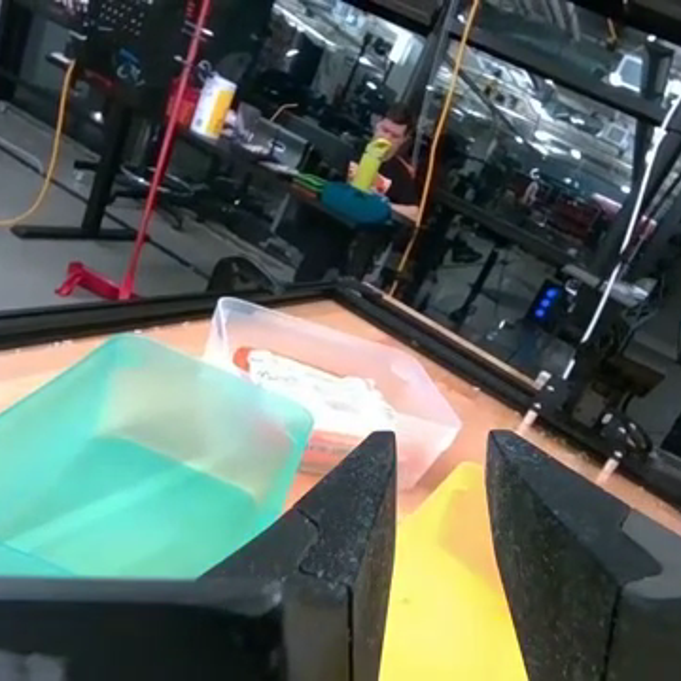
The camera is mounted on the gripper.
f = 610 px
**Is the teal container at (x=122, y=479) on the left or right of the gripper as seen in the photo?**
Should be left.

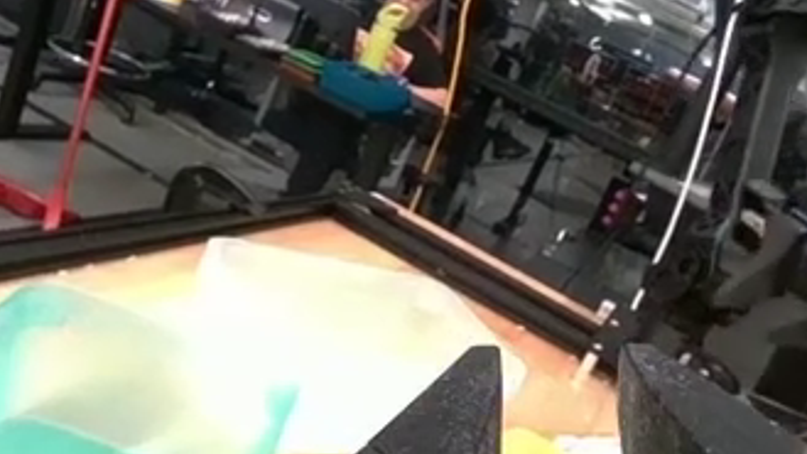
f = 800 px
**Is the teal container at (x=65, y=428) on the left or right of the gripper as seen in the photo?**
Should be left.

